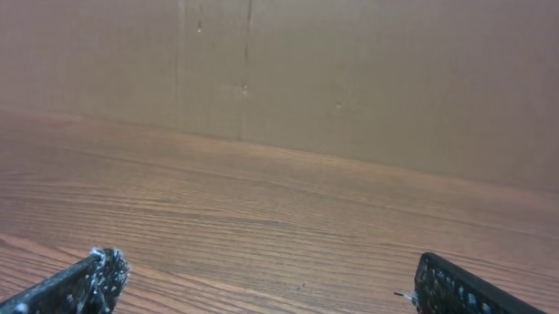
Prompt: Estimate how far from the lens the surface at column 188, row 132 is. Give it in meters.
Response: 0.660 m

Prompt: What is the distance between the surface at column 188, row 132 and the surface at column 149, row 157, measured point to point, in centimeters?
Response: 14.3 cm

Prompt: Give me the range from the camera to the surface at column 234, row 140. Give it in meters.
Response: 0.646 m

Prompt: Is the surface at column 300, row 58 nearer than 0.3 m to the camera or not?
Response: no

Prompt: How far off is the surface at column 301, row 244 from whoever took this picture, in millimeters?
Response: 372 mm

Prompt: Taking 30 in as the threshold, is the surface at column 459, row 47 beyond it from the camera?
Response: no

